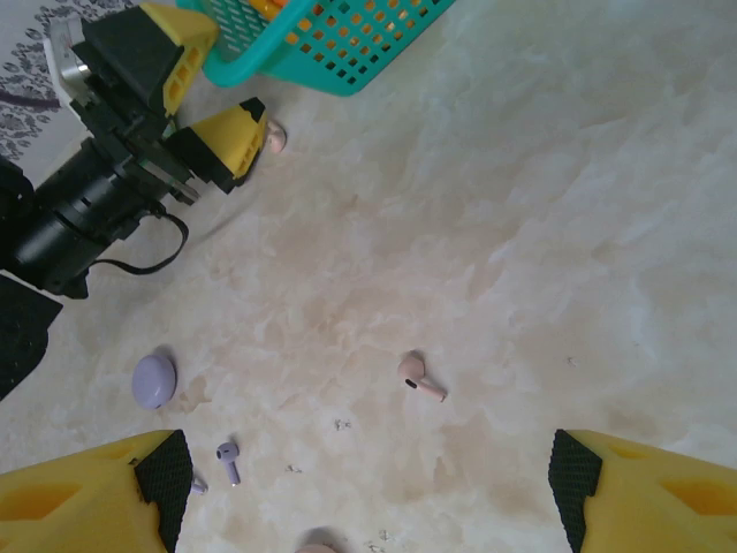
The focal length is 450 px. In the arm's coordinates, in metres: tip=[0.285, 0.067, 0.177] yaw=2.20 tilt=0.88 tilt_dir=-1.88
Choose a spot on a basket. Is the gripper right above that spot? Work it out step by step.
Basket: at (328, 46)
Going straight down, the gripper lands at: (563, 410)
Error right in the picture ≈ -0.097 m
Error up in the picture ≈ 0.212 m
Picture right, in the arm's axes = (cos(yaw), sin(yaw)) = (cos(2.20), sin(2.20)) = (-0.589, 0.808)
Picture up, in the arm's axes = (-sin(yaw), cos(yaw)) = (-0.808, -0.589)
Move = error right × picture right + error up × picture up = -0.097 × (-0.589, 0.808) + 0.212 × (-0.808, -0.589) = (-0.114, -0.203) m
Goal = tip + move = (0.285, 0.067) + (-0.114, -0.203) = (0.171, -0.136) m
Length of the move = √((-0.114)² + (-0.203)²) = 0.233 m
Lined up (within 0.02 m)? 0.233 ≥ 0.02, so no
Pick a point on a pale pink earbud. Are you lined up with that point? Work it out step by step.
Pale pink earbud: at (410, 369)
Going straight down, the gripper lands at: (563, 410)
Error right in the picture ≈ -0.082 m
Error up in the picture ≈ 0.022 m
Picture right, in the arm's axes = (cos(yaw), sin(yaw)) = (cos(2.20), sin(2.20)) = (-0.589, 0.808)
Picture up, in the arm's axes = (-sin(yaw), cos(yaw)) = (-0.808, -0.589)
Move = error right × picture right + error up × picture up = -0.082 × (-0.589, 0.808) + 0.022 × (-0.808, -0.589) = (0.031, -0.079) m
Goal = tip + move = (0.285, 0.067) + (0.031, -0.079) = (0.316, -0.012) m
Length of the move = √(0.031² + (-0.079)²) = 0.085 m
Lined up (within 0.02 m)? 0.085 ≥ 0.02, so no
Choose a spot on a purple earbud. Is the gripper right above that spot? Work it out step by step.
Purple earbud: at (226, 452)
Going straight down, the gripper lands at: (563, 410)
Error right in the picture ≈ -0.243 m
Error up in the picture ≈ -0.037 m
Picture right, in the arm's axes = (cos(yaw), sin(yaw)) = (cos(2.20), sin(2.20)) = (-0.589, 0.808)
Picture up, in the arm's axes = (-sin(yaw), cos(yaw)) = (-0.808, -0.589)
Move = error right × picture right + error up × picture up = -0.243 × (-0.589, 0.808) + (-0.037) × (-0.808, -0.589) = (0.173, -0.175) m
Goal = tip + move = (0.285, 0.067) + (0.173, -0.175) = (0.458, -0.108) m
Length of the move = √(0.173² + (-0.175)²) = 0.246 m
Lined up (within 0.02 m)? 0.246 ≥ 0.02, so no
